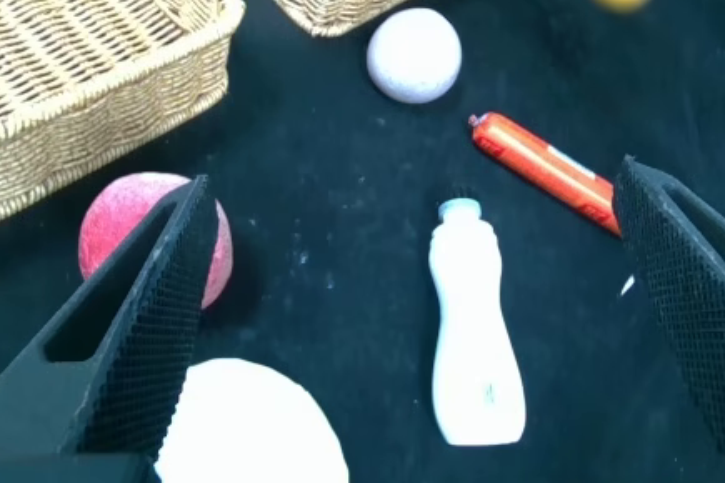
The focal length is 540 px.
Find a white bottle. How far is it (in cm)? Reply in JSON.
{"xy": [479, 400], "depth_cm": 26.6}
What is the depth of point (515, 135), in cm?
37.5
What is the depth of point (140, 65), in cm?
25.7
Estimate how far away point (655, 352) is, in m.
0.36
